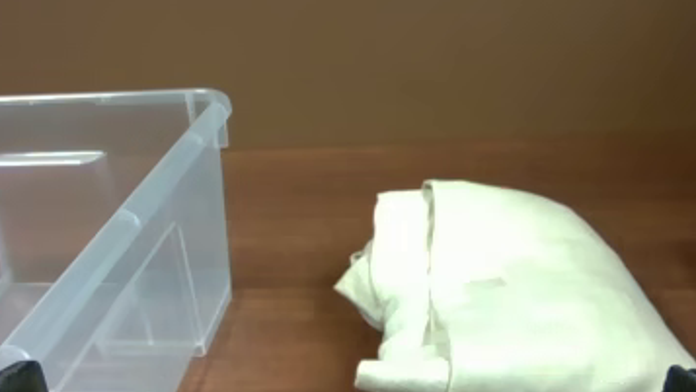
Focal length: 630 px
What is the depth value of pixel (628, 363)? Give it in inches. 10.5
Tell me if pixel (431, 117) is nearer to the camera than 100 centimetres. yep
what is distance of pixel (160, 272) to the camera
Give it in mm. 313
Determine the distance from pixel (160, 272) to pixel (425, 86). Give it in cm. 35.9
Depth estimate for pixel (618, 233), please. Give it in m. 0.456
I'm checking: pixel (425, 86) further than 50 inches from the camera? nope
